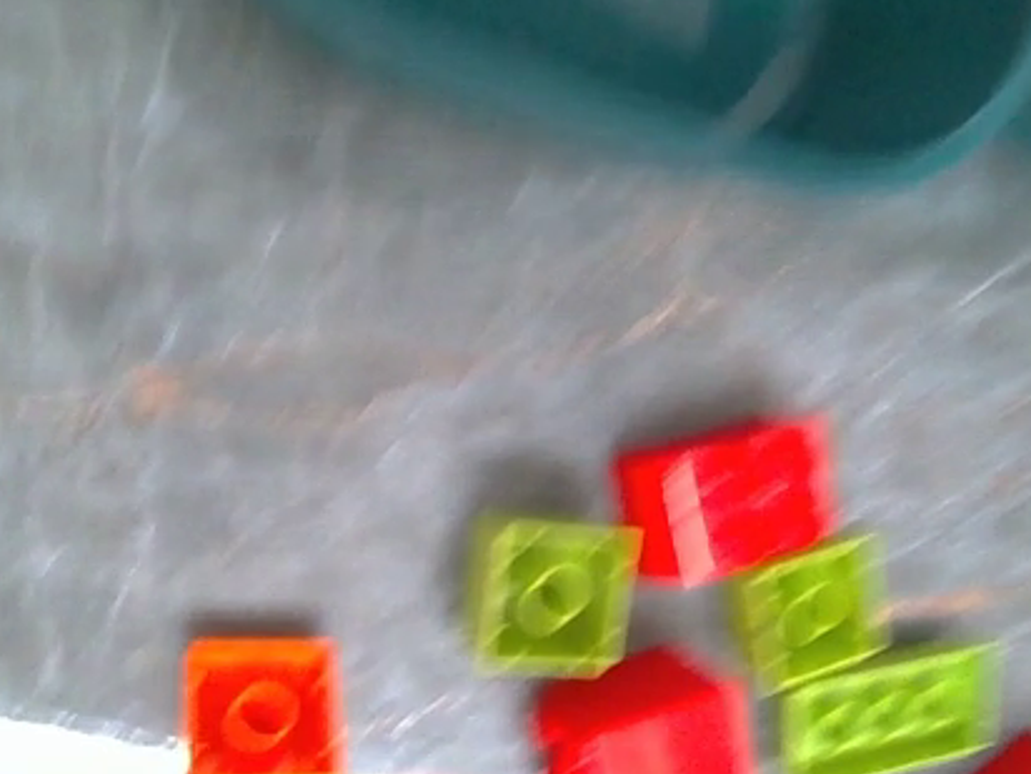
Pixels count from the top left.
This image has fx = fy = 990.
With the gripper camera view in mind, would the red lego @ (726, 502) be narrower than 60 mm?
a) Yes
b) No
a
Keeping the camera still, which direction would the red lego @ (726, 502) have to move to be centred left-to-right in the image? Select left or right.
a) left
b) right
a
